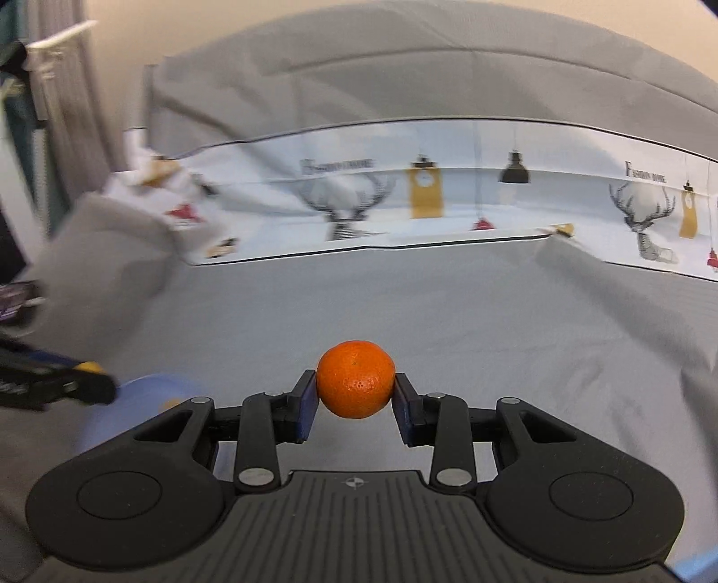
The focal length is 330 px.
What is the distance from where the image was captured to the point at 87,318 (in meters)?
0.353

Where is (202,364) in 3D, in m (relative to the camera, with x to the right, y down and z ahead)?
(-0.200, 0.082, 0.402)

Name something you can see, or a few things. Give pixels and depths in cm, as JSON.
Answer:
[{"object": "orange", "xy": [356, 379], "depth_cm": 12.6}, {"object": "grey cloth", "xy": [449, 305], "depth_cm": 44.0}]

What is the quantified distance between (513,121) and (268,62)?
1.502 ft

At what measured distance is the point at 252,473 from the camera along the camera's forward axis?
2.30 inches

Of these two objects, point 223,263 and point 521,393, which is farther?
point 223,263

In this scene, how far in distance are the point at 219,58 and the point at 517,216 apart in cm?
66.7

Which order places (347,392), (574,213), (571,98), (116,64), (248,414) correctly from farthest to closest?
(116,64), (574,213), (571,98), (347,392), (248,414)

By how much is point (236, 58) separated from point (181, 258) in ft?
1.348

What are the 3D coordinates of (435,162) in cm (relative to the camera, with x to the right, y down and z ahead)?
(14.0, -24.6, 54.9)

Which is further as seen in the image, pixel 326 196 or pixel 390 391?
pixel 326 196

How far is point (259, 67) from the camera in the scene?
50.6 centimetres

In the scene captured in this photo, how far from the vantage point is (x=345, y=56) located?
1.572 ft

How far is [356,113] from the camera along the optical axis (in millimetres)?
528

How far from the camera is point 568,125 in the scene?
1.470ft

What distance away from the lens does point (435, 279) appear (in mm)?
481

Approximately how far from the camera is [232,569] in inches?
1.32

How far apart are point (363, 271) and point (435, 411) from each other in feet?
1.385
